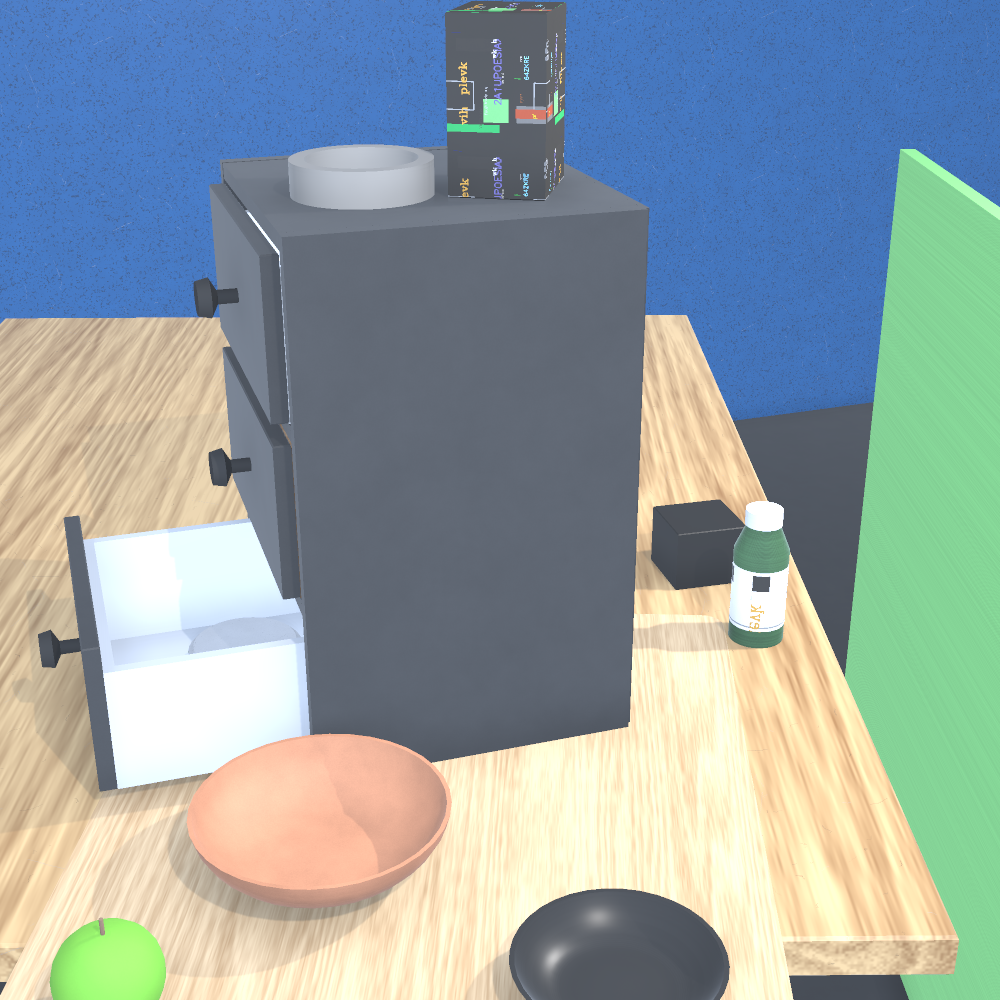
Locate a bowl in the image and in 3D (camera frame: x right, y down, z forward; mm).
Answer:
(319, 819), at (-120, 213, 984)

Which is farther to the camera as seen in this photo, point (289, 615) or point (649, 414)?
point (649, 414)

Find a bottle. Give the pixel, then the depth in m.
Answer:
(759,578), 1.177 m

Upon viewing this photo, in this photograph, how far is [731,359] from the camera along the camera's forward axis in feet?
12.85

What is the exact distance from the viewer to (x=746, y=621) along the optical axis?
1.20 m

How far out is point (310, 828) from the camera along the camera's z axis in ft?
3.20

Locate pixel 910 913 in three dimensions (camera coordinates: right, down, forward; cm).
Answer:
(25.1, 25.3, 90.2)

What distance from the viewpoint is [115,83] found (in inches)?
123.71

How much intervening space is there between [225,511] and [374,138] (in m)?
2.09

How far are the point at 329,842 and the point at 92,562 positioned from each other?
1.011 ft

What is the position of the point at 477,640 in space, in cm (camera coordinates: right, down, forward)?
(-1.6, 9.7, 102.5)

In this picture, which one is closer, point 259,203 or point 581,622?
point 259,203

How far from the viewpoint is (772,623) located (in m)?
1.20

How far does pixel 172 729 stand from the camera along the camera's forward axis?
99.9 cm

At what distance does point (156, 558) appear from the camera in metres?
1.17

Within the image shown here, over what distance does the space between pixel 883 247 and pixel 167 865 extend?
3.37 meters

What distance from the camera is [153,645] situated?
1.18 meters

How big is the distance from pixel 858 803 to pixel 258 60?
2.62 meters

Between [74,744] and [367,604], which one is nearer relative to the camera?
[367,604]
